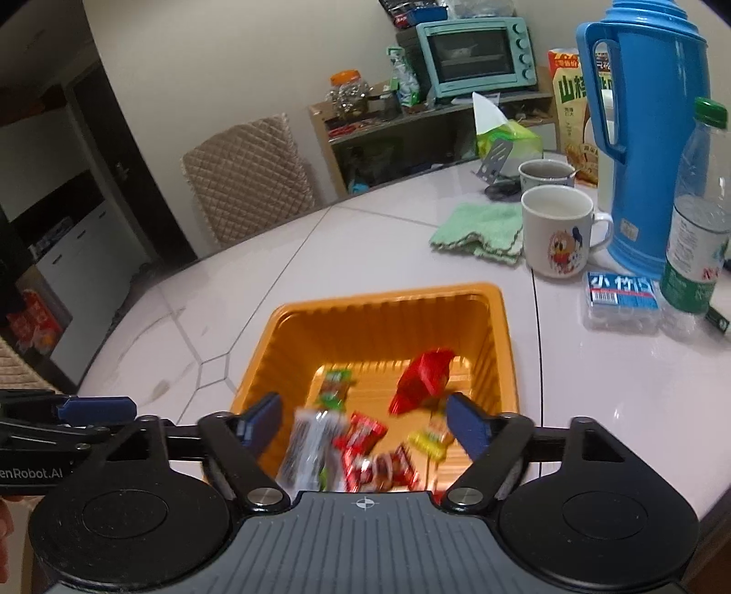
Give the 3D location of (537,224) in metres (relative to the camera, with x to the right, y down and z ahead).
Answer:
(0.179, -0.095, 0.314)

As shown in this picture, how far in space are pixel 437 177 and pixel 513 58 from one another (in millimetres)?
838

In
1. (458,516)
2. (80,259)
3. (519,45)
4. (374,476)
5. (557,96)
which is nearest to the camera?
(458,516)

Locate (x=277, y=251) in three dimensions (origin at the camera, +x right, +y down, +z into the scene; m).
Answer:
(-0.156, -0.116, 0.592)

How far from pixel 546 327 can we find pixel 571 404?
9.1cm

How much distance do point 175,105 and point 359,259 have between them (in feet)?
4.131

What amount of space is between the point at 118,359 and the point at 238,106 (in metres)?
1.142

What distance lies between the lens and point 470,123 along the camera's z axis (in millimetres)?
1108

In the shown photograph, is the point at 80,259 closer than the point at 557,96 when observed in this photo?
No

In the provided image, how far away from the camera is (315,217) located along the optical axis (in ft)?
2.150

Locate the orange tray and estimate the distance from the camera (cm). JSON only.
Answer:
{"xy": [389, 311], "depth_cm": 30.5}

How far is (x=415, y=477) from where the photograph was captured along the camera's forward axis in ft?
0.778

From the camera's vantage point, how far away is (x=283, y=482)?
24.8cm

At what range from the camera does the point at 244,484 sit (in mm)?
60

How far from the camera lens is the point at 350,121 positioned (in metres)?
1.089

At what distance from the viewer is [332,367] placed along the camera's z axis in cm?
34.9

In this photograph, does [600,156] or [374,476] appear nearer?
[374,476]

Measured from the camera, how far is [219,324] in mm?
478
